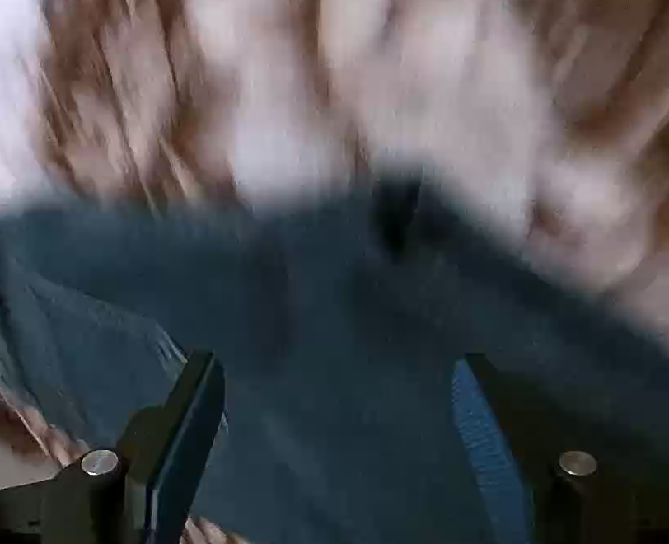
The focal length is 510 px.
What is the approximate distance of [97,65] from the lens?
163 millimetres

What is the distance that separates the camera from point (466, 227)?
4.87 inches

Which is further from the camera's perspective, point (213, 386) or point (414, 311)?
point (414, 311)

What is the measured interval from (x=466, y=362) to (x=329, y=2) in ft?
0.290

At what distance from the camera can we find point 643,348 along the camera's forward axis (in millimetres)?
111

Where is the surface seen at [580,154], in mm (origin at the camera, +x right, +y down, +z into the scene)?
(53, -24, 98)

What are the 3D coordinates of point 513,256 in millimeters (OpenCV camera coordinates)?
(44, -3, 120)

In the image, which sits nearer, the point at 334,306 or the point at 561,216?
the point at 561,216

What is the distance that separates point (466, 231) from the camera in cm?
12.4

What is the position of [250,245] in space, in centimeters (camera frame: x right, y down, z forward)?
(-2.7, -0.9, 16.5)

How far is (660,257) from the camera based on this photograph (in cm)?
9.8

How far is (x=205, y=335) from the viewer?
20.3 cm

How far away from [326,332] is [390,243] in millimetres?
44

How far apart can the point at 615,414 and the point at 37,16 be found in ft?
0.837

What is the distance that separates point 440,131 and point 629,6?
0.052 m

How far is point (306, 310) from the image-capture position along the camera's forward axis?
166 mm

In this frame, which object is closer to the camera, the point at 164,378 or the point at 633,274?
the point at 633,274

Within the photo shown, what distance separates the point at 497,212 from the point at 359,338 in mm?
64

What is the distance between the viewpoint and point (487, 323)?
13.3 centimetres

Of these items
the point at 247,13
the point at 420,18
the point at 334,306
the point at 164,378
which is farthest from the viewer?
the point at 164,378

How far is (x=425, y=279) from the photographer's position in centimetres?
13.8

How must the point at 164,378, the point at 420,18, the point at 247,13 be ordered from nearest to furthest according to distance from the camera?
the point at 420,18
the point at 247,13
the point at 164,378
